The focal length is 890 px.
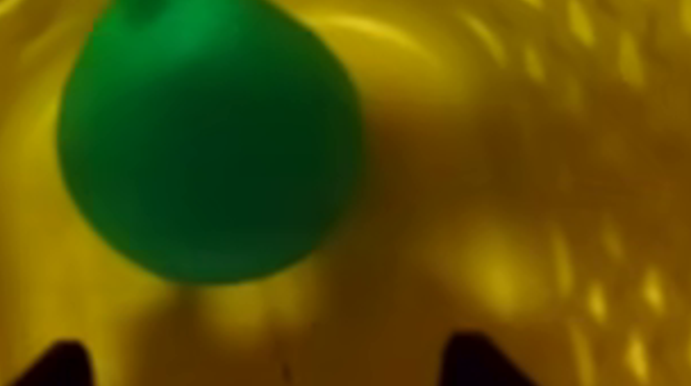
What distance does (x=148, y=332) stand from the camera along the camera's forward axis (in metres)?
0.21

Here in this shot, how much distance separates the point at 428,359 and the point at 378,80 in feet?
0.23

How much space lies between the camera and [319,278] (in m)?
0.21

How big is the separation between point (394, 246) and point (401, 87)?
0.129 feet

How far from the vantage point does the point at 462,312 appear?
0.21m

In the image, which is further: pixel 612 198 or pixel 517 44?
pixel 517 44

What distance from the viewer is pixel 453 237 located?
212mm

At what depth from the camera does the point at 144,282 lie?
8.20 inches

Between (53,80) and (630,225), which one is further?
(53,80)

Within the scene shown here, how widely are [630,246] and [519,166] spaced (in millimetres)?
42

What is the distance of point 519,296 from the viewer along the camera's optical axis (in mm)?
208

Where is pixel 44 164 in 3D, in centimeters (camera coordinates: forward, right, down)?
(21.2, -7.5, -0.7)

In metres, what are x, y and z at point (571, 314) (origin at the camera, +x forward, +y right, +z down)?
(0.199, 0.052, 0.028)

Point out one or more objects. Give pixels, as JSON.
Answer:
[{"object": "green pear", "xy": [207, 141]}]

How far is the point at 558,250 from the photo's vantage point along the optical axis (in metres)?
0.20

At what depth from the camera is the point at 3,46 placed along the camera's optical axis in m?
0.20
